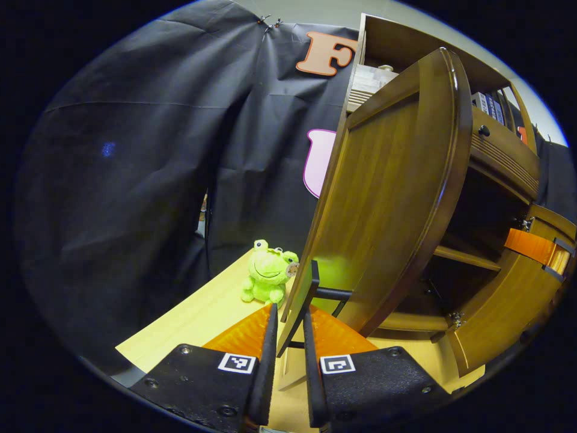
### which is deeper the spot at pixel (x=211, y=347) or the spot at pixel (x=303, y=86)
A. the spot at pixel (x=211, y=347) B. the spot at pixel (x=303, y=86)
B

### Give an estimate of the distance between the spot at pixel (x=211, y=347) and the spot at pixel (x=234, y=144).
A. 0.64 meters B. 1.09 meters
A

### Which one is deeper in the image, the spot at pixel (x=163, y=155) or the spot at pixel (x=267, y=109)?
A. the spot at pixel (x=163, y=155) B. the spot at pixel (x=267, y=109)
B

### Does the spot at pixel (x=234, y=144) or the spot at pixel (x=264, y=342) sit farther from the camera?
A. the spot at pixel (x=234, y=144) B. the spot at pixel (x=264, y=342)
A

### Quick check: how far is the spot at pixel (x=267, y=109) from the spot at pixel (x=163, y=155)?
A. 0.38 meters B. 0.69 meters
A

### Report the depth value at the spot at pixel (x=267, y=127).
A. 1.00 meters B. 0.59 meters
B

